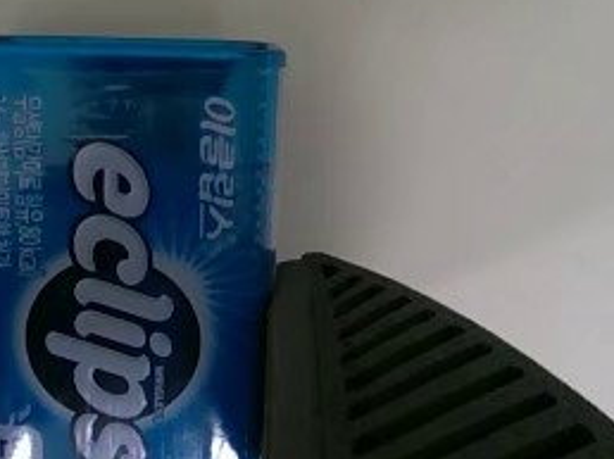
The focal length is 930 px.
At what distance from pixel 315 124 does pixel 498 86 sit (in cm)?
2.7

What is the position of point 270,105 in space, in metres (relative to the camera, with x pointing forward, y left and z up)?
(0.109, 0.005, 0.015)

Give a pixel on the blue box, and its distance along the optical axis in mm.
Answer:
(127,393), 111 mm

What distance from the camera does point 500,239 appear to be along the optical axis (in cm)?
14.4

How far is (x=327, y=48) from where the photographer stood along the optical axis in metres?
0.130

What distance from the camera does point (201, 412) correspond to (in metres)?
0.113

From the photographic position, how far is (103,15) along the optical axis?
0.121 meters

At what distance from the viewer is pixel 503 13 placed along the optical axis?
134mm

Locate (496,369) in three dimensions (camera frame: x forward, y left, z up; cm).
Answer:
(10.0, -1.9, -1.4)

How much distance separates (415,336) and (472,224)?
0.040 m

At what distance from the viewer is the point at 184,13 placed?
0.406 feet

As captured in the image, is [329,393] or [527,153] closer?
[329,393]

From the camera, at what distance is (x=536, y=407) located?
9.6 cm

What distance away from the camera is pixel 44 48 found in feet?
0.335

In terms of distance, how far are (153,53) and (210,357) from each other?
0.037 m

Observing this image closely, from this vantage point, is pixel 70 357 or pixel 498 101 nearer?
pixel 70 357
